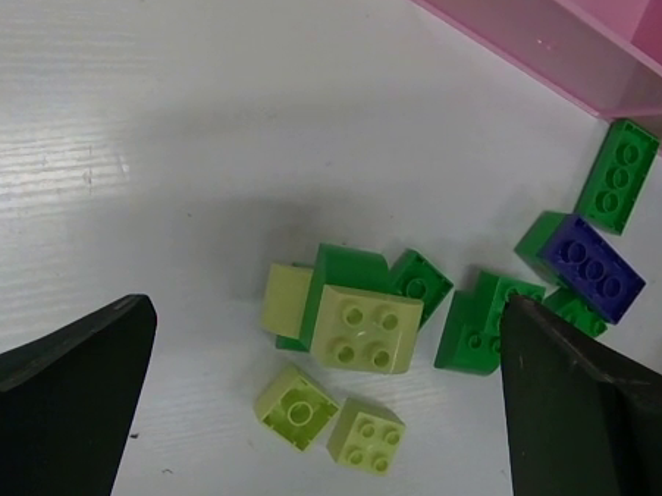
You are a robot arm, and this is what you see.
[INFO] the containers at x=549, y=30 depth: 27.6cm.
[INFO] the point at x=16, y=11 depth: 25.0cm.
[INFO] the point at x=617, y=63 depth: 27.9cm.
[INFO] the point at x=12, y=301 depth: 26.6cm.
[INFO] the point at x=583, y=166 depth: 35.2cm.
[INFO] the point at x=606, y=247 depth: 32.3cm.
